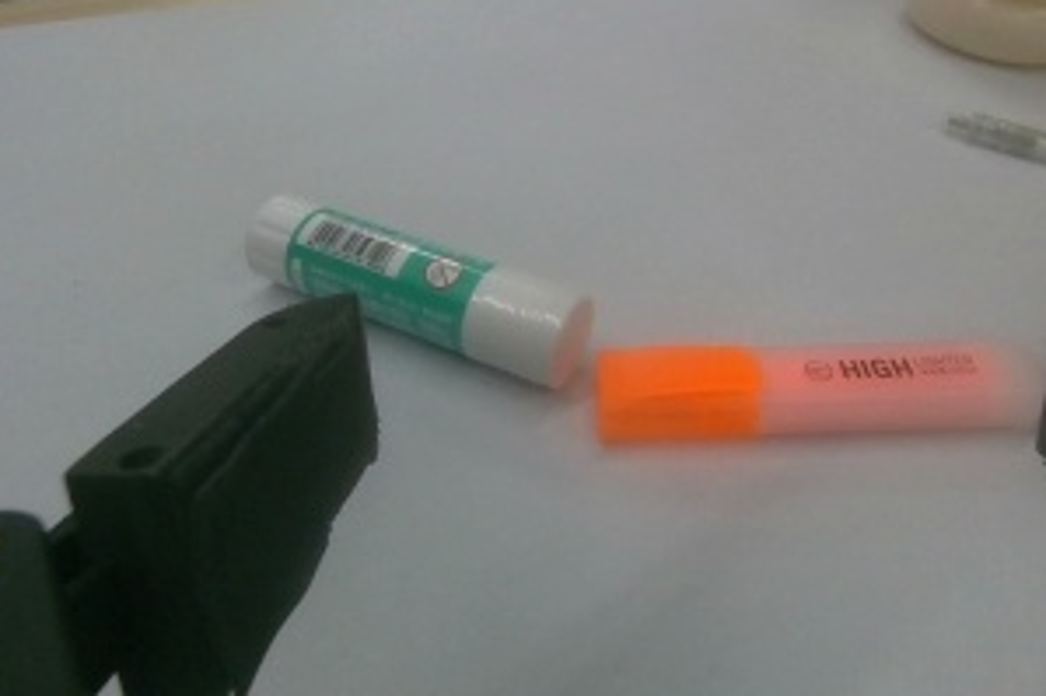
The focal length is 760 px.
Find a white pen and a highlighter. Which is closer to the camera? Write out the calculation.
White pen: at (984, 131), depth ≈ 31.6 cm
Highlighter: at (680, 393), depth ≈ 18.3 cm
Depths: 18.3 < 31.6
Closer to the camera: highlighter
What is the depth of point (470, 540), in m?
0.165
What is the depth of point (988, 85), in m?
0.361
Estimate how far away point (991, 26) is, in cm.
36.3
